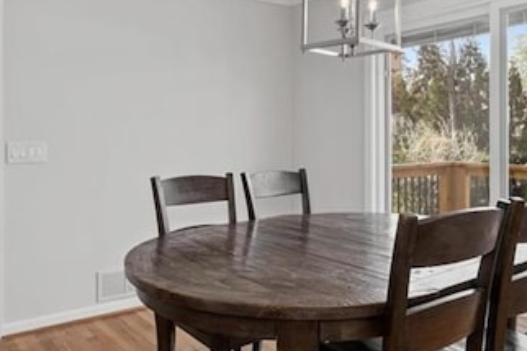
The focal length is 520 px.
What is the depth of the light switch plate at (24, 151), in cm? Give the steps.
Opposite edges: (5, 152), (48, 152)
Actual size ≈ 25.7 cm
Apparent size = 48 − 5 = 43 px
Distance = focal length × actual size ÷ apparent size = 520 × 25.7 ÷ 43 = 310.8 cm
